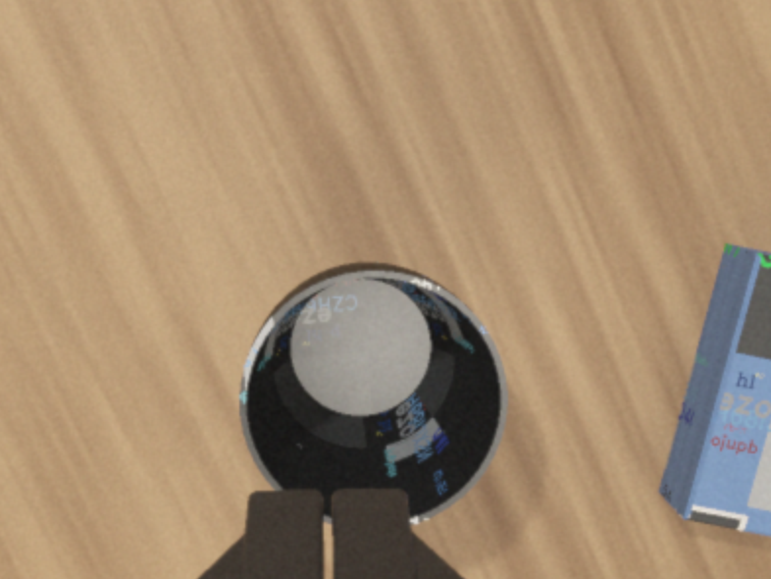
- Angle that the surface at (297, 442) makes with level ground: 79°
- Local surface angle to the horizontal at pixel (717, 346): 90°
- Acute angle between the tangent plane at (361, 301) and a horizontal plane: 0°
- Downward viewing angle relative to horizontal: 79°
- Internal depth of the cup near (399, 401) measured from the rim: 4.0 cm
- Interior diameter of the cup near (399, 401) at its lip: 4.4 cm
